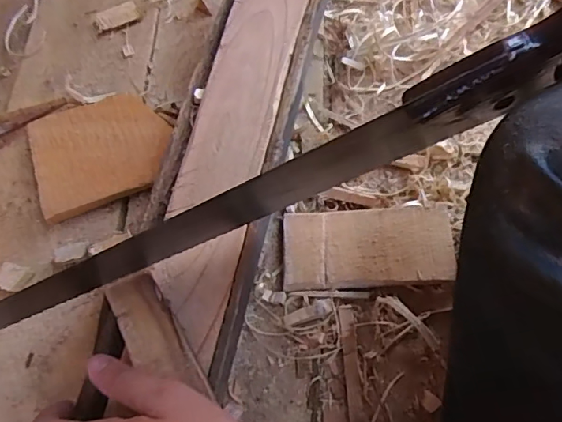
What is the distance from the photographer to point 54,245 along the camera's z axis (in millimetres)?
391

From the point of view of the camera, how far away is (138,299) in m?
0.310

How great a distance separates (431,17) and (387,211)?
0.720ft

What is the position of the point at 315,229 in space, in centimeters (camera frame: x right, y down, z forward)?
(2.7, 1.5, 38.2)

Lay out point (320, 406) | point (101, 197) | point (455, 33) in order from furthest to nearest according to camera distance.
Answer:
point (455, 33) → point (101, 197) → point (320, 406)

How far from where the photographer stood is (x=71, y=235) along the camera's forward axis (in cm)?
39.3

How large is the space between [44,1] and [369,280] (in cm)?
41.9

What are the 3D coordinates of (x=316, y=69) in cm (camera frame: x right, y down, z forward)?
(3.3, -13.2, 45.5)

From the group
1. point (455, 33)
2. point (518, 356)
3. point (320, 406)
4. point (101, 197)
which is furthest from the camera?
point (455, 33)

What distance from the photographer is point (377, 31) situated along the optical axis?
1.470 feet

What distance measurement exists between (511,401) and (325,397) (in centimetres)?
15.3

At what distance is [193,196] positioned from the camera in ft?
1.127

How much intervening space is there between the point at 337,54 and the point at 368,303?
234mm

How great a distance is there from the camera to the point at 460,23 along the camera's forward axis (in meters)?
0.458

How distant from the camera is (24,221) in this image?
400mm

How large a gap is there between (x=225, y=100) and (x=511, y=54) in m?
0.211

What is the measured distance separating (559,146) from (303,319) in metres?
0.211

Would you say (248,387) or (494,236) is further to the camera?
(248,387)

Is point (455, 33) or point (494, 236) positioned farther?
point (455, 33)

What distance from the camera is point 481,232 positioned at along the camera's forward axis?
0.237 m

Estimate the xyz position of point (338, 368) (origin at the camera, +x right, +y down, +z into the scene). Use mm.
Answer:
(41, 114, 353)

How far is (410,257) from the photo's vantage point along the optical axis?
0.370 m
